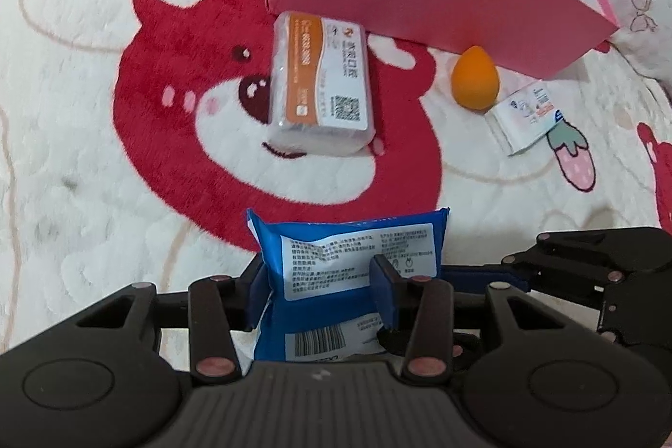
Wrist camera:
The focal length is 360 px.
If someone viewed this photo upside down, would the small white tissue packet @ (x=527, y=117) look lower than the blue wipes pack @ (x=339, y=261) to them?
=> yes
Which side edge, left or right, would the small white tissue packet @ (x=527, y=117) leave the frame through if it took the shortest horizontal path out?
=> right
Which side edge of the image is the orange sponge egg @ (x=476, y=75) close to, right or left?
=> right
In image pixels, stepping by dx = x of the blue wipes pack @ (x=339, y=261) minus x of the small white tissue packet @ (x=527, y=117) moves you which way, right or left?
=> left
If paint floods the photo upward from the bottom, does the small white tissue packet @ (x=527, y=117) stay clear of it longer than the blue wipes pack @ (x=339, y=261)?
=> yes
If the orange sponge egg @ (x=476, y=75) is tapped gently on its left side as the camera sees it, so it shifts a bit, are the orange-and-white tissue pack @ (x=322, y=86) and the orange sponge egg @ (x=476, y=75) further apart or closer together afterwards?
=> further apart
